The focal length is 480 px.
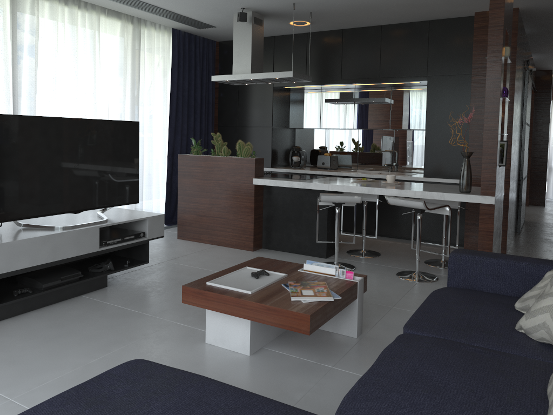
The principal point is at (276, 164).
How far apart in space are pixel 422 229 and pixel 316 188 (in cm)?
177

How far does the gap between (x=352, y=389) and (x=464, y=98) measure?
4.27 meters

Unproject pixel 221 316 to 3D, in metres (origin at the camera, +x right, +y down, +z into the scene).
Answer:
(-0.31, 0.84, 2.66)

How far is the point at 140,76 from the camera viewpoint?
5.83 m

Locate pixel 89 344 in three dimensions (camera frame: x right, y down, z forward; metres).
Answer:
(-1.05, 1.01, 2.67)

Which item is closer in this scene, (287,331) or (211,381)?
(211,381)

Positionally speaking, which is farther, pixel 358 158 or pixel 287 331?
pixel 358 158

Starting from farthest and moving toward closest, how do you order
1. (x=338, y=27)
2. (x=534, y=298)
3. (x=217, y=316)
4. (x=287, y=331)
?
(x=338, y=27), (x=287, y=331), (x=217, y=316), (x=534, y=298)

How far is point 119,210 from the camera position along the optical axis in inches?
166

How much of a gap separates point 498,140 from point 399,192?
0.88 m

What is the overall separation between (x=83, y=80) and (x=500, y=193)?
428cm

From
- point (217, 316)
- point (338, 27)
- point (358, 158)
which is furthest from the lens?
point (358, 158)

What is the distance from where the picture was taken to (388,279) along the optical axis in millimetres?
4048

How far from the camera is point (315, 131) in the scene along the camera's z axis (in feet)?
22.7

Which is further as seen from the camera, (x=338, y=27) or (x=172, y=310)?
(x=338, y=27)

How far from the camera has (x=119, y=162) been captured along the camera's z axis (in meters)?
3.90

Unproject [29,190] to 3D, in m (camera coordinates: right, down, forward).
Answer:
(-1.68, 0.17, 3.24)

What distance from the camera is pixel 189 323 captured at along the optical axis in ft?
9.83

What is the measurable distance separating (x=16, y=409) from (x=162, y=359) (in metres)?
0.70

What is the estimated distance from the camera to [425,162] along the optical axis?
5499 millimetres

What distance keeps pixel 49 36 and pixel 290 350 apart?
3913mm

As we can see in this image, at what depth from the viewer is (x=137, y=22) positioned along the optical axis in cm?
569

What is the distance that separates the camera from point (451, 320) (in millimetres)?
2331
